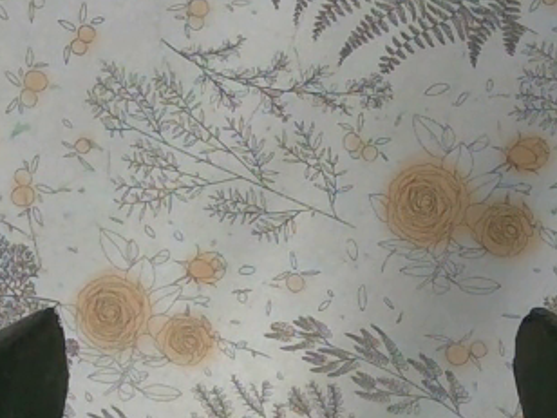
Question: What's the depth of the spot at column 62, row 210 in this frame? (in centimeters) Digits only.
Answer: 41.6

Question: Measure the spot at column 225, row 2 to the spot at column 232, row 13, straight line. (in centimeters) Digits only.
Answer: 0.7

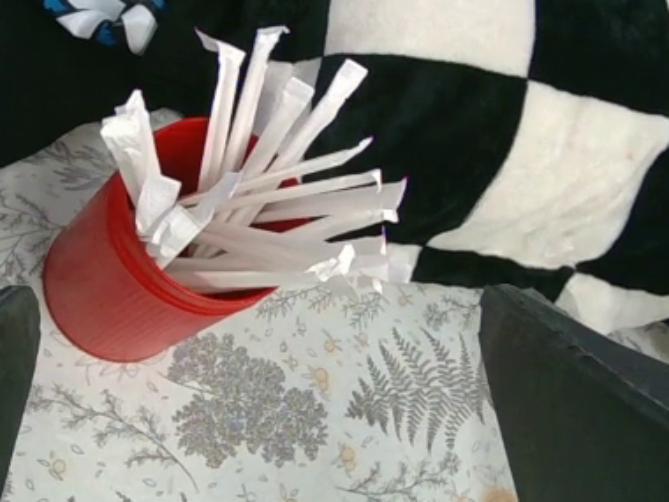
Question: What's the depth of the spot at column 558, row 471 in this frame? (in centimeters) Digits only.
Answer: 11.5

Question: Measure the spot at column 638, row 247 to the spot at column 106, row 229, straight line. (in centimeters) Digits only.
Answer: 43.6

